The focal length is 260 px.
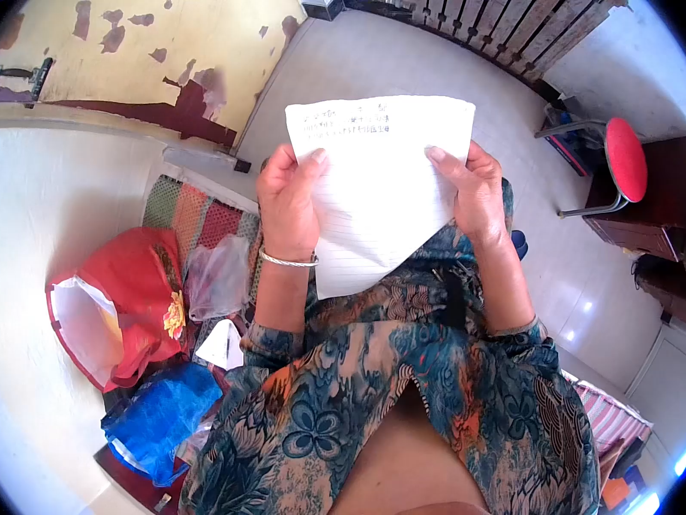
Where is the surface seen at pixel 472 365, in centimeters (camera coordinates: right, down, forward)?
(13.3, 10.9, 23.0)

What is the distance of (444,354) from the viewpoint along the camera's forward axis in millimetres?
231

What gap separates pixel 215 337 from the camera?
58.1 cm

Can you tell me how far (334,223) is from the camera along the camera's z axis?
286 millimetres

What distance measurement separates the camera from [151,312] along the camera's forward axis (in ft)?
1.40

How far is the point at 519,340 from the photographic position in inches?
10.29

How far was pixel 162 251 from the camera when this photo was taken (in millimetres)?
510

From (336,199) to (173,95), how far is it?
0.75m

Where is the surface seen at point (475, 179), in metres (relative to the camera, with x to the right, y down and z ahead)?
(0.127, -0.075, 0.222)

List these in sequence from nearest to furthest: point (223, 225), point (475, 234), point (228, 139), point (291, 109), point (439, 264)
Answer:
point (291, 109) → point (475, 234) → point (439, 264) → point (223, 225) → point (228, 139)

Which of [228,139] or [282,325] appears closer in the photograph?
[282,325]

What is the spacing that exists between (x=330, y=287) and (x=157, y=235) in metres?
0.48

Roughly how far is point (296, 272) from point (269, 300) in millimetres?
44

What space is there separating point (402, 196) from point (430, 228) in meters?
0.06

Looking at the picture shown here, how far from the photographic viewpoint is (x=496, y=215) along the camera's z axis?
0.23m

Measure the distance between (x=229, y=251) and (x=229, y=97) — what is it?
28.78 inches

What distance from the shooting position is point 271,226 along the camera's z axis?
23.8 centimetres

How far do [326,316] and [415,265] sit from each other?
0.622ft

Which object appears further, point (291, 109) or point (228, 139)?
point (228, 139)

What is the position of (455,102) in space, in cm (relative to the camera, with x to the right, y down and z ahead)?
(10.5, -14.5, 19.8)

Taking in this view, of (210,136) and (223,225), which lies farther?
(210,136)

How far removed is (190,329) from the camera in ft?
1.99

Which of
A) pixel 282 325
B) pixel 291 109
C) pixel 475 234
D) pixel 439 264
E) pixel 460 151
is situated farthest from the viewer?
pixel 439 264
